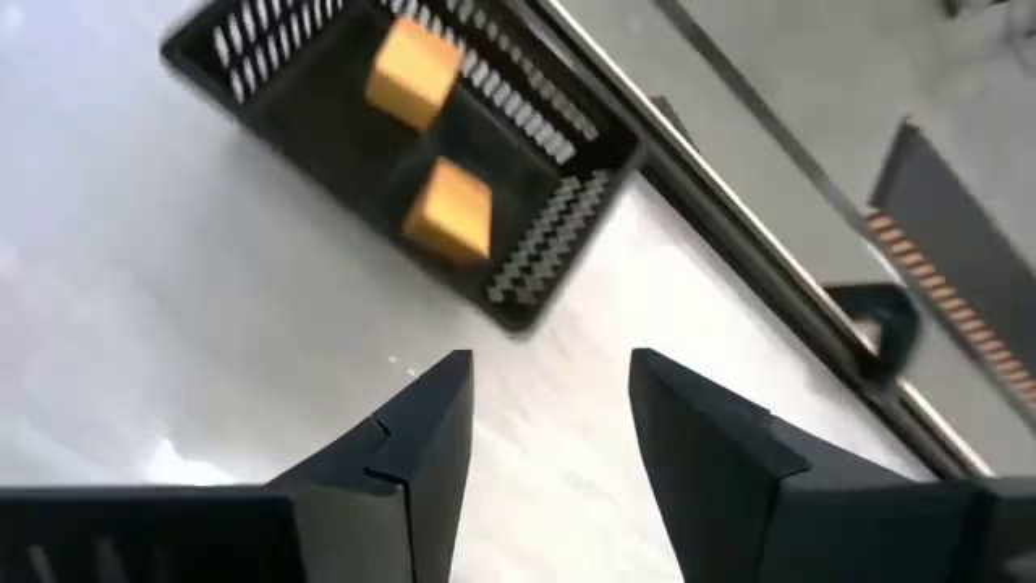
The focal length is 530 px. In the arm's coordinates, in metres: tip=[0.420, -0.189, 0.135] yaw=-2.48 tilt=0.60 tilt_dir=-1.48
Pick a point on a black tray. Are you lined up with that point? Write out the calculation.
Black tray: at (405, 154)
Where the gripper would land, going straight down: (432, 365)
Offset right in the picture ≈ -0.015 m
Offset up in the picture ≈ 0.096 m
Picture right, in the arm's axes = (cos(yaw), sin(yaw)) = (cos(-2.48), sin(-2.48)) = (-0.789, -0.614)
Picture up, in the arm's axes = (-sin(yaw), cos(yaw)) = (0.614, -0.789)
Move = offset right × picture right + offset up × picture up = -0.015 × (-0.789, -0.614) + 0.096 × (0.614, -0.789) = (0.071, -0.067) m
Target = tip + move = (0.420, -0.189) + (0.071, -0.067) = (0.491, -0.256) m
Distance to move = √(0.071² + (-0.067)²) = 0.098 m
Lined up (within 0.02 m)? 0.098 ≥ 0.02, so no
